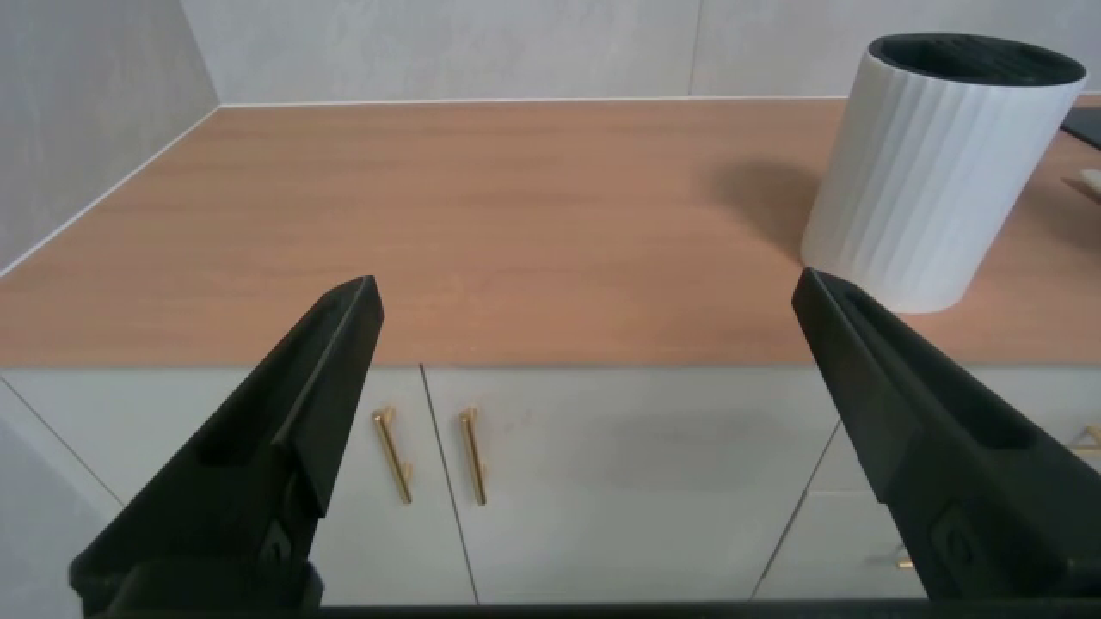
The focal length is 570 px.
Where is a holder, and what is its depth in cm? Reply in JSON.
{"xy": [938, 172], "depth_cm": 41.8}
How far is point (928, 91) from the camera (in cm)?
39.6
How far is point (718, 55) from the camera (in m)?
0.89
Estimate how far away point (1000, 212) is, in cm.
43.9
